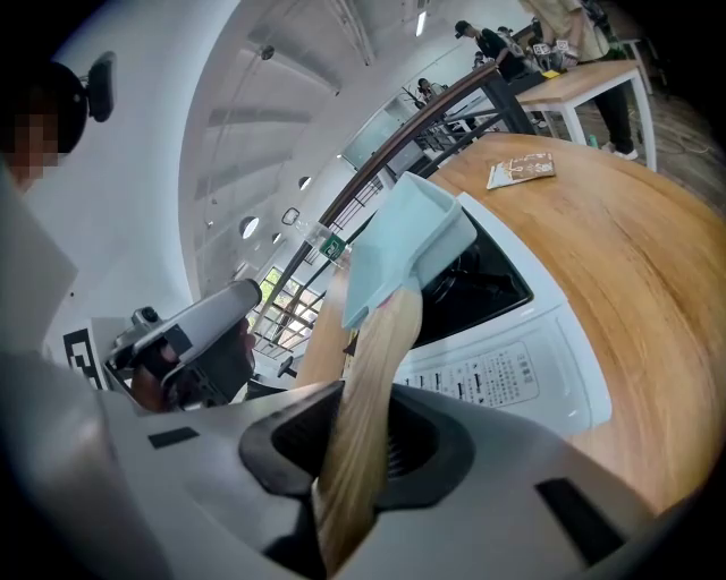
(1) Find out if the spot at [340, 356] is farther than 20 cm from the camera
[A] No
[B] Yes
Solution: B
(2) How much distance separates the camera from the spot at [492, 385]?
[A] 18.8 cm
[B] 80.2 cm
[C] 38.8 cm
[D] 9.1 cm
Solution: D
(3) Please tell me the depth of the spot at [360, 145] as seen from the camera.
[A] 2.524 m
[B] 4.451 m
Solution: B
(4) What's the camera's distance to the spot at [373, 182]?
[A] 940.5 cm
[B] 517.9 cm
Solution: B
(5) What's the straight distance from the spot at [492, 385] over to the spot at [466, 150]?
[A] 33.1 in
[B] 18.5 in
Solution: A
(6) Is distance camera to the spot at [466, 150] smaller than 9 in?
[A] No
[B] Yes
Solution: A
